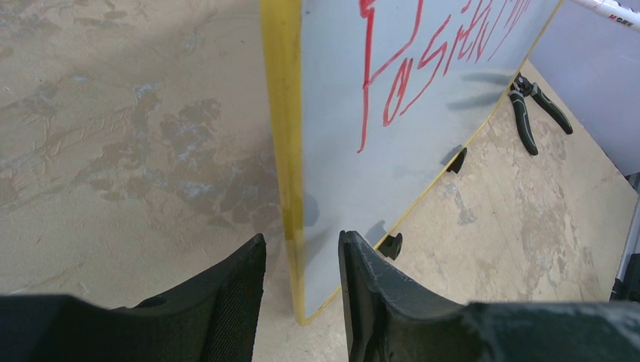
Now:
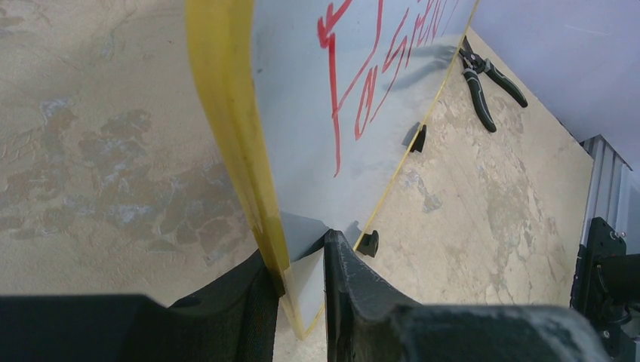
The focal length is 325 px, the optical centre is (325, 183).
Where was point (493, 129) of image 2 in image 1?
[534, 152]
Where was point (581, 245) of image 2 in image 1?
[617, 279]
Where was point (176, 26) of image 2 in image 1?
[248, 28]
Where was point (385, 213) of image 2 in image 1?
[421, 219]
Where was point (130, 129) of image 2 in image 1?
[202, 115]
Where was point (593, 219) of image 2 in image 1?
[633, 254]
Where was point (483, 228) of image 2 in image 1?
[515, 248]
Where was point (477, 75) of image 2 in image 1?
[523, 98]
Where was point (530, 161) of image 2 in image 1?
[570, 188]
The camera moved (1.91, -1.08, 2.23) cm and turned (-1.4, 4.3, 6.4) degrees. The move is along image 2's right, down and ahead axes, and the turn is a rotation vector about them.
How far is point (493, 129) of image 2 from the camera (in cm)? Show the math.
In image 1: (534, 152)
Lens distortion: small
With the camera's turn undone = (534, 152) rotated by (1.4, -4.3, -6.4) degrees = (497, 125)
Disparity in x = 497 - 493 = 4 px, too small to triangulate
Estimated depth: about 47.5 cm
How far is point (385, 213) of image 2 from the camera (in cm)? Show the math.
In image 1: (421, 219)
Lens distortion: small
With the camera's turn undone = (421, 219) rotated by (1.4, -4.3, -6.4) degrees = (398, 201)
Disparity in x = 398 - 385 = 13 px
Pixels from centre = 398 - 325 = 73 px
Depth = (focal length * move right - pixels from centre * move ahead) / disparity = (325 * 1.91 - 73 * 2.23) / 13 = (620.75 - 162.79) / 13 = 457.96 / 13 = 35.2 cm
